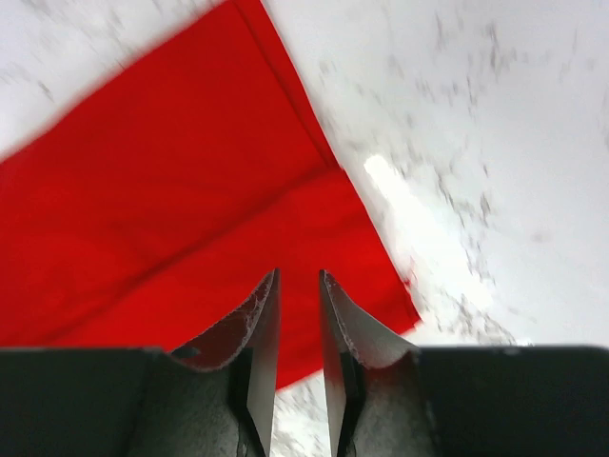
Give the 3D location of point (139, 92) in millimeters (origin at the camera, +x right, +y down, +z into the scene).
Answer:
(-96, -81, 218)

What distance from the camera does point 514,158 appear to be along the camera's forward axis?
21.3 cm

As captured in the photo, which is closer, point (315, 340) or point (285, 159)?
point (285, 159)

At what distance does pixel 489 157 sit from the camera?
214 mm

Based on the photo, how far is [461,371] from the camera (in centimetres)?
3.3

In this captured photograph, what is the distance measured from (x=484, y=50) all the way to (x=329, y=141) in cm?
9.7

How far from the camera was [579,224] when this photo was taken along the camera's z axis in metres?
0.22

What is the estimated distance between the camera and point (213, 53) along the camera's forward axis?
0.695 ft

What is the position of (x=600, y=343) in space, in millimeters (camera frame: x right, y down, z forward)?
(192, 73, 237)

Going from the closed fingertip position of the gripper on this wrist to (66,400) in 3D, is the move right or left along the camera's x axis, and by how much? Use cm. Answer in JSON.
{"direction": "left", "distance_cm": 1.8}

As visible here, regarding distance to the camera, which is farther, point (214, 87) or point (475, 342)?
point (475, 342)

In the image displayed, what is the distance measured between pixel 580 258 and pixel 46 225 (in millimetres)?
340

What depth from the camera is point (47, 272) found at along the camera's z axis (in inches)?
9.95

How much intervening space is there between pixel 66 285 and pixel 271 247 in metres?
0.15

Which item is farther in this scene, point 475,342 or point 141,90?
point 475,342

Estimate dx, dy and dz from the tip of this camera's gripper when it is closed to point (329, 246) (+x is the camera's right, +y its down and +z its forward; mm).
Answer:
(19, -10, 85)

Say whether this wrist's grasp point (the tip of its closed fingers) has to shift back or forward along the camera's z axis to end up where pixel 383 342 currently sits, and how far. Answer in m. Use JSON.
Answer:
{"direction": "back", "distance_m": 0.069}

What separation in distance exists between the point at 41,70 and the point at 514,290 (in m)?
0.32

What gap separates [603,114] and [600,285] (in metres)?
0.10

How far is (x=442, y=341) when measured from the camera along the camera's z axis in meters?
0.24

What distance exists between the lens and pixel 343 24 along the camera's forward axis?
0.20 meters

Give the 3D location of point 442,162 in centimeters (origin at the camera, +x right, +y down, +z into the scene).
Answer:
(8.2, -3.9, 21.7)

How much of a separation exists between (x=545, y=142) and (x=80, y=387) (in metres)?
0.25

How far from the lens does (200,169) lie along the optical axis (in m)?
0.23

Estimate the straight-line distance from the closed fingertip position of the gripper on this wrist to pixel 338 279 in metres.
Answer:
0.09
